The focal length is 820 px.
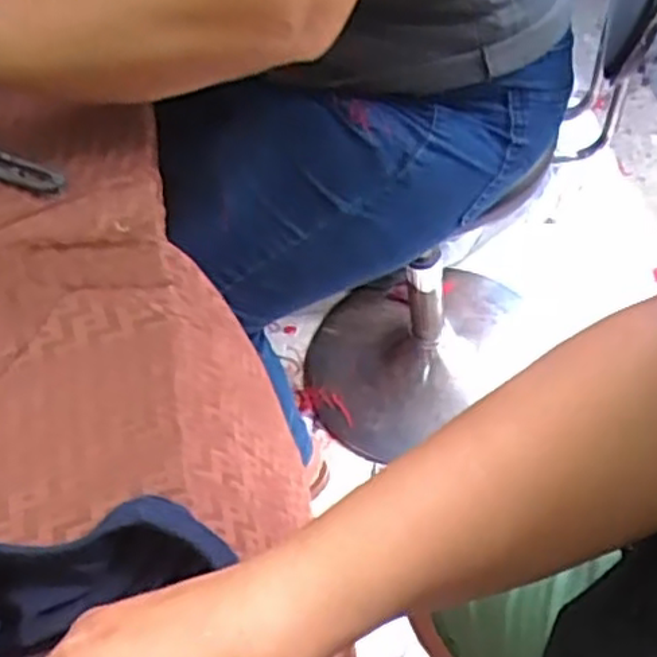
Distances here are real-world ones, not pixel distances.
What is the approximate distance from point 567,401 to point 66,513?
0.260 meters

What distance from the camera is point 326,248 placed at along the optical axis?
0.754 m

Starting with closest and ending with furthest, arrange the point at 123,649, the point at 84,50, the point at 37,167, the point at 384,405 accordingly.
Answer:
the point at 123,649 < the point at 84,50 < the point at 37,167 < the point at 384,405

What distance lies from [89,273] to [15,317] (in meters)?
0.050

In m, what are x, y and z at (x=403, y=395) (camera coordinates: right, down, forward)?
(0.110, 0.097, 1.187)

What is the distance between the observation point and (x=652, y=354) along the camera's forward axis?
304 millimetres

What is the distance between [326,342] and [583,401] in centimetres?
113.1

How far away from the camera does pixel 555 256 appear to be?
145.3cm

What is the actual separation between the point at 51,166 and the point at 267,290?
22.9 cm

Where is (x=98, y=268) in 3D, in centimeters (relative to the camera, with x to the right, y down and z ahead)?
(-14.2, -3.7, 53.2)

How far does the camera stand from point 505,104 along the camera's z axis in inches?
28.73

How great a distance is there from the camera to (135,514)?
0.358 m

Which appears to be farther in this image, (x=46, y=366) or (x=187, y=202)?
(x=187, y=202)

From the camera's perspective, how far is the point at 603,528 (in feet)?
1.012

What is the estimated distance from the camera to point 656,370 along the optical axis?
0.983ft

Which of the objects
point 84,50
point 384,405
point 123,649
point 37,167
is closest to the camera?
point 123,649

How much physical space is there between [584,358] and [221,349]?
273mm

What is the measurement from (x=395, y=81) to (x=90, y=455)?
17.03 inches

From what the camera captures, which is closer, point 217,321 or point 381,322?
point 217,321

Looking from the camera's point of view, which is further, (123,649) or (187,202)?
(187,202)

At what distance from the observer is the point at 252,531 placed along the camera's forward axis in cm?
43.7

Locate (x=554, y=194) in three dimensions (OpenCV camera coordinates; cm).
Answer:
(40.3, -23.9, 144.0)

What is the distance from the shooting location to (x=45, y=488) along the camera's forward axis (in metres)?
0.437
